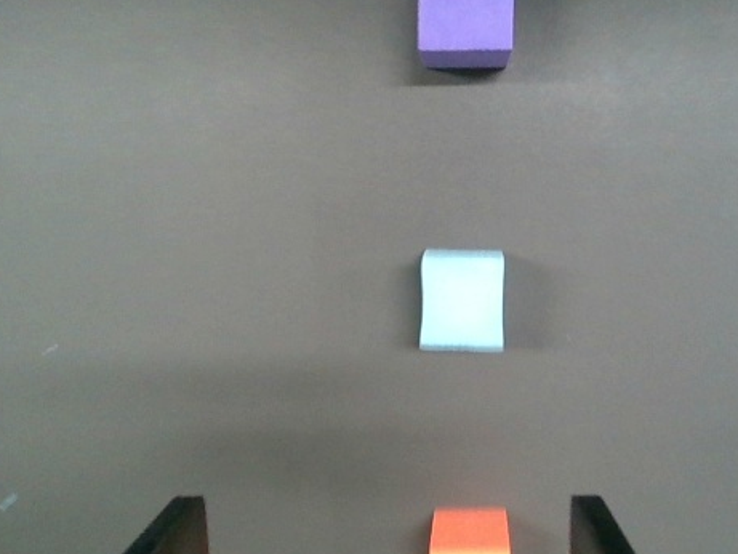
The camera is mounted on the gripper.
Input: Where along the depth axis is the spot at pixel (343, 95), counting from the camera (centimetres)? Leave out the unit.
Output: 48.1
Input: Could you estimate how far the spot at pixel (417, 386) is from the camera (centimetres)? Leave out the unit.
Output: 50.0
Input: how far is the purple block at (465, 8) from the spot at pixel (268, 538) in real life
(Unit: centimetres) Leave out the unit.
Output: 45.0
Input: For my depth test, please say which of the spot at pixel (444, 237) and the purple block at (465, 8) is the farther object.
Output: spot at pixel (444, 237)
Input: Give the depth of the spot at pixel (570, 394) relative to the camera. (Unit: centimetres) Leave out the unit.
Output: 48.0
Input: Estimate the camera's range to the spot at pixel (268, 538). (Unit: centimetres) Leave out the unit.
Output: 53.8
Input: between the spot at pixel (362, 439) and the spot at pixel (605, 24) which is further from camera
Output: spot at pixel (362, 439)
